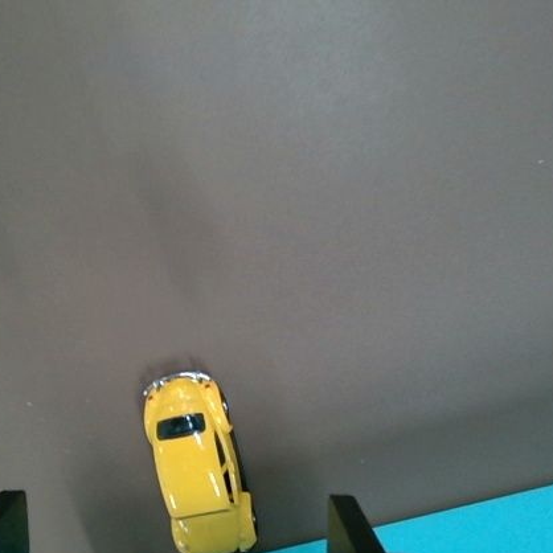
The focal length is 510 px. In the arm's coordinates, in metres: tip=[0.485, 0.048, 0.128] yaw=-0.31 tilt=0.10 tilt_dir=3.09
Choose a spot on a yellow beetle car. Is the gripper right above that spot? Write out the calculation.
Yellow beetle car: pixel (188, 424)
Spot straight below the gripper: (214, 400)
Error right in the image ≈ -0.013 m
Error up in the image ≈ -0.008 m
Image right, in the arm's axes = (cos(yaw), sin(yaw)) = (cos(-0.31), sin(-0.31)) = (0.952, -0.305)
Image up, in the arm's axes = (-sin(yaw), cos(yaw)) = (0.305, 0.952)
Move = error right · image right + error up · image up = -0.013 · (0.952, -0.305) + (-0.008) · (0.305, 0.952) = (-0.015, -0.004) m
New position = tip + move = (0.485, 0.048) + (-0.015, -0.004) = (0.470, 0.044) m
Length of the move = √((-0.015)² + (-0.004)²) = 0.016 m
Lined up (within 0.02 m)? 0.016 < 0.02, so yes
